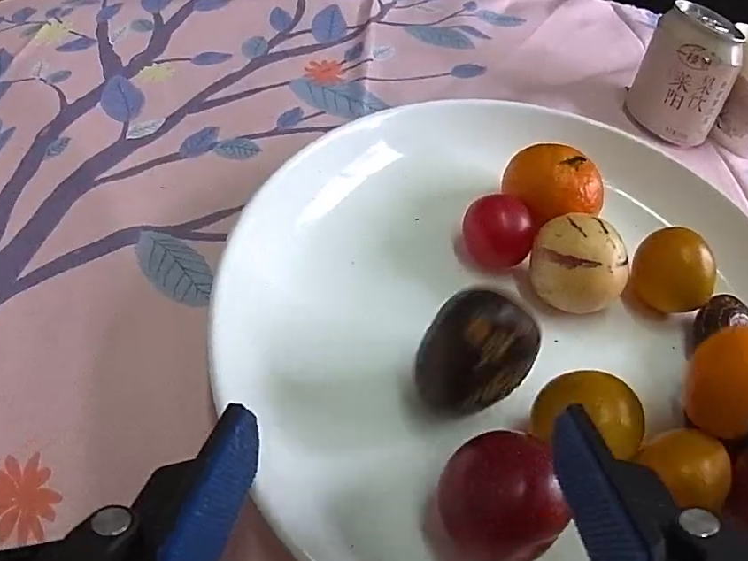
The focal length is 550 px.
Q1. If the orange @ (736,382) and the dark purple-brown fruit @ (479,351) were swept leftward together in the camera's view, which of the dark purple-brown fruit @ (479,351) or the orange @ (736,382) would be at the back, liable to be bumped from behind?
(A) the dark purple-brown fruit
(B) the orange
A1. (B) the orange

Q2. If the orange @ (736,382) were nudged slightly rightward in the image, would it get farther sideways from the dark purple-brown fruit @ (479,351)?
(A) no
(B) yes
A2. (B) yes

